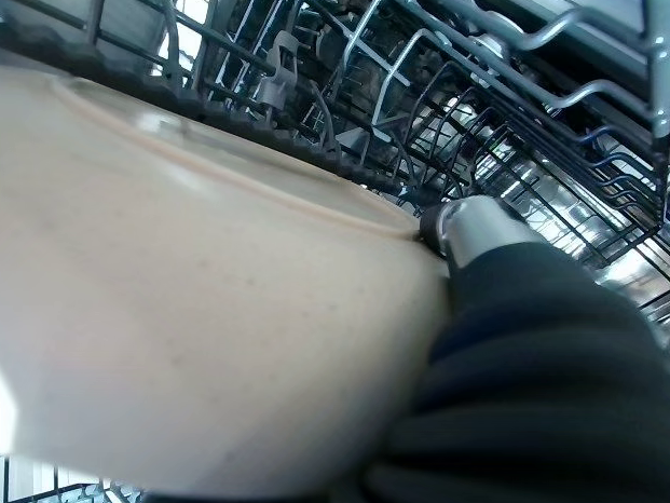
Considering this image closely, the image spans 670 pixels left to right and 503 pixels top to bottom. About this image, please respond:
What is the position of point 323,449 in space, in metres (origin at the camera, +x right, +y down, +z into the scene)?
(-0.002, 0.036, 0.059)

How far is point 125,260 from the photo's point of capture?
54 millimetres

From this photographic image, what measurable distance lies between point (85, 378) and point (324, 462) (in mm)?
41

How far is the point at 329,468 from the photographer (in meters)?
0.060

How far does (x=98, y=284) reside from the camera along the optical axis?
0.051 m

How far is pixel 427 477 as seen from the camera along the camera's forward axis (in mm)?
48

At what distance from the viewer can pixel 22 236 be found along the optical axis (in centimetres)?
5.0

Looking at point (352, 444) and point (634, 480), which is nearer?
point (634, 480)

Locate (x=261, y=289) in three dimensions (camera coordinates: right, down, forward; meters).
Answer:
(-0.014, 0.007, 0.061)

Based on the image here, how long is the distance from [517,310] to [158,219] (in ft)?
0.209

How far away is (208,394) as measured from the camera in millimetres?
53

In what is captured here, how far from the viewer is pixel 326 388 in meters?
0.060

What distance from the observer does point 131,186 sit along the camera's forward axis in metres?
0.060

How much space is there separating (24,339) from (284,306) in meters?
0.039

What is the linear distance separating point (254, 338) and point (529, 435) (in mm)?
43

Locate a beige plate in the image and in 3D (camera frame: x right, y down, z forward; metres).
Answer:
[182, 329], at (-0.025, 0.013, 0.054)
